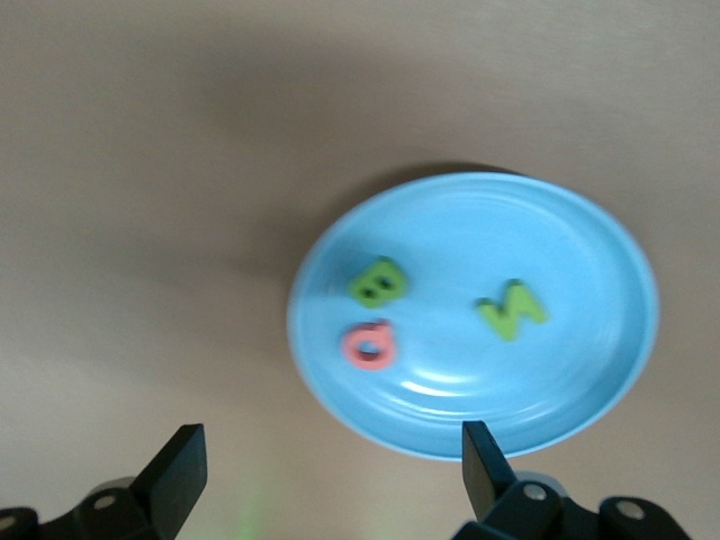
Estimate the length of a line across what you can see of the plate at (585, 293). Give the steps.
Actual size: about 19.7 cm
Opposite edges: (288, 328), (658, 303)
Size in pixels = sqrt((658 - 288)^2 + (328 - 303)^2) = 371 px
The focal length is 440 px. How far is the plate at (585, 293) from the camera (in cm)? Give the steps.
Depth = focal length * actual size / size in pixels = 440 * 19.7 / 371 = 23.4 cm
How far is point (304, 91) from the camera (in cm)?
21.4
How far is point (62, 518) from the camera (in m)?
0.105
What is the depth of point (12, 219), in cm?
26.6
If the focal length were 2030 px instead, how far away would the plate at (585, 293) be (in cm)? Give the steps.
Depth = focal length * actual size / size in pixels = 2030 * 19.7 / 371 = 107.8 cm
